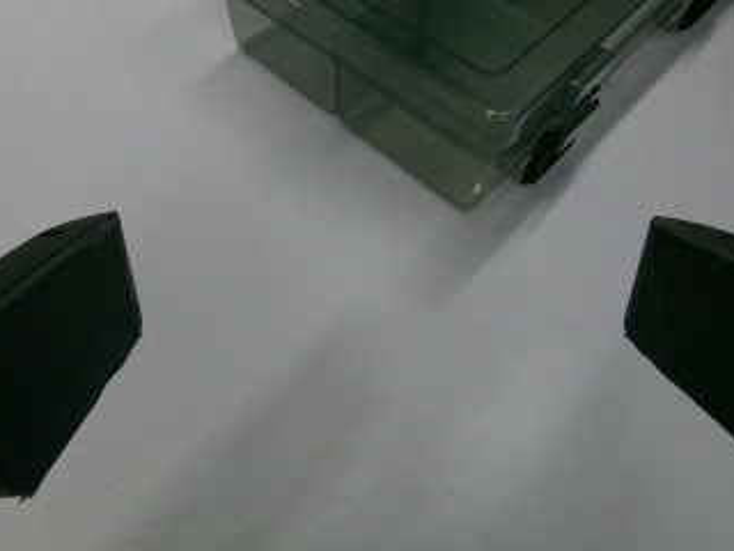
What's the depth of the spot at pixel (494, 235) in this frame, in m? 0.170 metres
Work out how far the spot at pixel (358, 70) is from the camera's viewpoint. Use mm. 155 millimetres
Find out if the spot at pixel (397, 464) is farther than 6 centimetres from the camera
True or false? True
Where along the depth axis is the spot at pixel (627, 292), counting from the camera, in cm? 16.2 centimetres
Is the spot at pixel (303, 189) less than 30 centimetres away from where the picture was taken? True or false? True
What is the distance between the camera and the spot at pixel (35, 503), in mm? 126 millimetres
